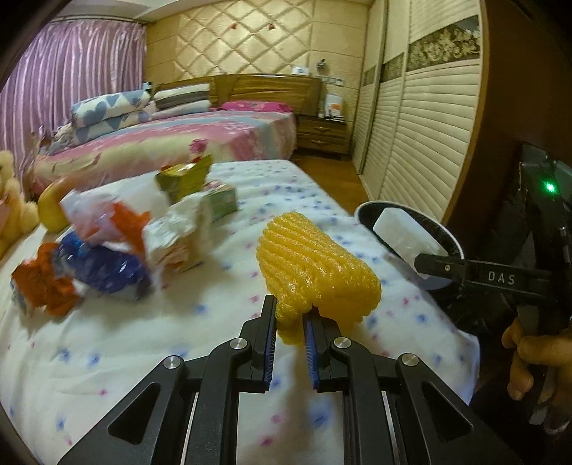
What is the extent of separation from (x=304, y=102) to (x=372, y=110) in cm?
86.4

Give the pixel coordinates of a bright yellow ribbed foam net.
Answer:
(316, 268)

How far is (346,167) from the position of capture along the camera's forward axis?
83.46 inches

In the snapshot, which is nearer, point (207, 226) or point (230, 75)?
point (207, 226)

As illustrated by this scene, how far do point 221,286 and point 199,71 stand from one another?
318.0cm

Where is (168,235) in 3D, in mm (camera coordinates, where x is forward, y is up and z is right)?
(159, 8, -98)

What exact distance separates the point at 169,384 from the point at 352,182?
6.281 feet

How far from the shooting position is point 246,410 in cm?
10.3

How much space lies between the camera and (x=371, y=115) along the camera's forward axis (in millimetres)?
1627

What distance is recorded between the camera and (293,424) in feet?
0.32

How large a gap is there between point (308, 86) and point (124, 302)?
8.661ft

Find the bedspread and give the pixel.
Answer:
(107,339)

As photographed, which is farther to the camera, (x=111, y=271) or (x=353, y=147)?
(x=353, y=147)

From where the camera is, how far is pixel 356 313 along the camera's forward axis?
11.5 centimetres

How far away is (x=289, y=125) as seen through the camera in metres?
1.67

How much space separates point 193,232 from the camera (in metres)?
0.18

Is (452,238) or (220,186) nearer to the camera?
(220,186)

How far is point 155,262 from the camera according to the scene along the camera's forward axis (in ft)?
0.48

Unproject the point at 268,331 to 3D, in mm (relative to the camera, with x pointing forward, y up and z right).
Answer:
(81, -34, -8)
